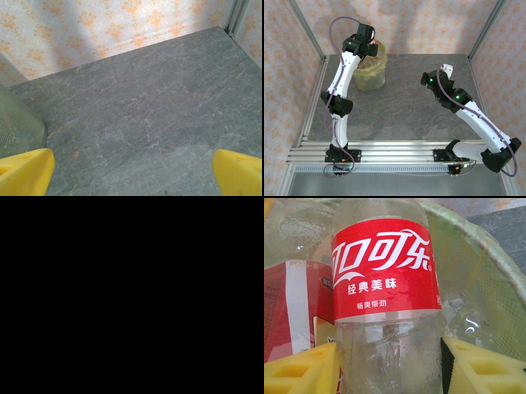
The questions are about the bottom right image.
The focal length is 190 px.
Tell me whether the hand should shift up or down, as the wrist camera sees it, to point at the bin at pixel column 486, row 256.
up
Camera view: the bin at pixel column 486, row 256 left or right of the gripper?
right
